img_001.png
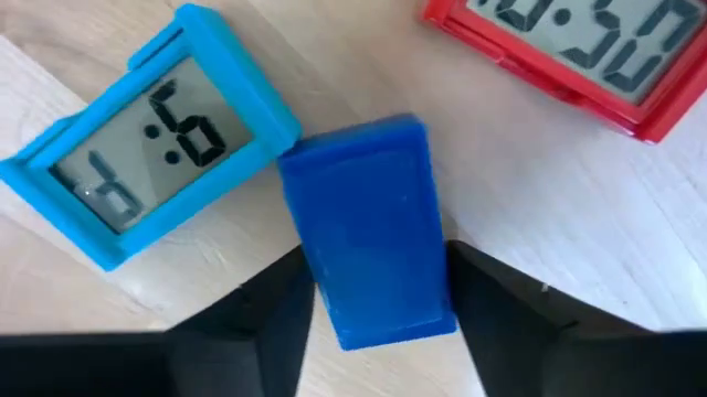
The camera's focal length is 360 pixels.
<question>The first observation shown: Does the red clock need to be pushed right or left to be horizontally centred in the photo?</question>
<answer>Left.</answer>
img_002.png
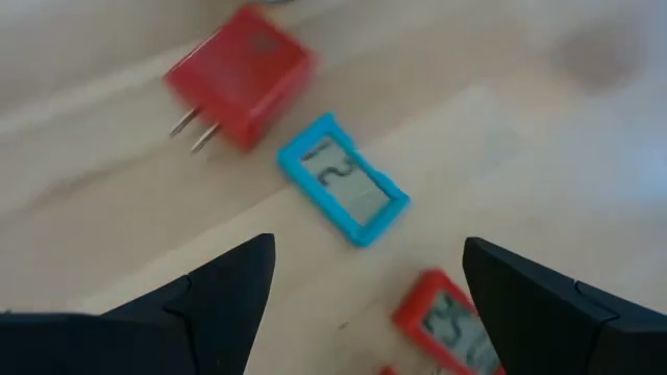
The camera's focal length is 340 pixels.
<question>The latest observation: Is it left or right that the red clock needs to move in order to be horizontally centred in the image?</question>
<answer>Left.</answer>
